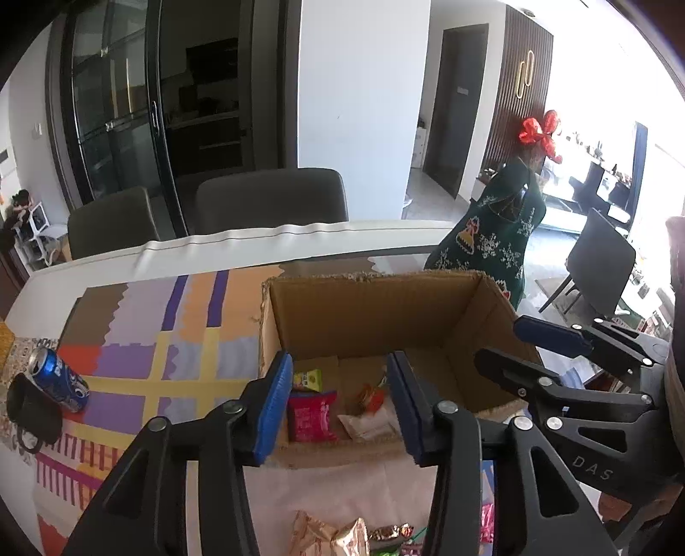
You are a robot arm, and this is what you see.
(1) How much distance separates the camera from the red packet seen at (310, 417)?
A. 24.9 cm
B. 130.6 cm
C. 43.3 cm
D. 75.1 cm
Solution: A
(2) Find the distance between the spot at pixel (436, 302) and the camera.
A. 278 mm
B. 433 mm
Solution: A
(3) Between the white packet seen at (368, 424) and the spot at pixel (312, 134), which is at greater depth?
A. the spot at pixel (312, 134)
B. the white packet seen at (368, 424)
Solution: A
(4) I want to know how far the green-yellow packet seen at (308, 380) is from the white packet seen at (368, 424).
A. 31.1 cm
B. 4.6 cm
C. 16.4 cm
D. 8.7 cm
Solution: D
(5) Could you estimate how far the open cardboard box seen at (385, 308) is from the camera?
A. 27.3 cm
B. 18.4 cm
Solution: A
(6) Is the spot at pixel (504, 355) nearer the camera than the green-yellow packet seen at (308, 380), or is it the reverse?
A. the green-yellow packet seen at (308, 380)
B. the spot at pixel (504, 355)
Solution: B
